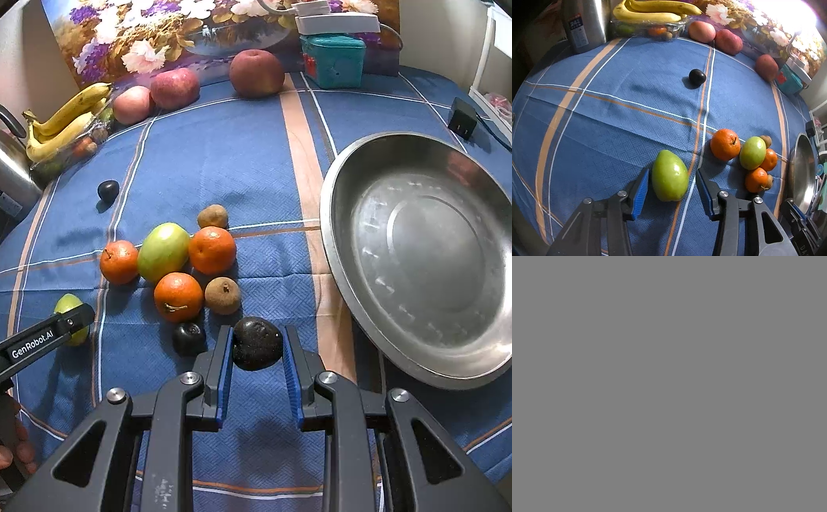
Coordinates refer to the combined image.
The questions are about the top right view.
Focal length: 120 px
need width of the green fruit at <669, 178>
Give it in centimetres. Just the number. 3.6
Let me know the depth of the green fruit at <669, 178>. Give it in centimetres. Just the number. 10.3
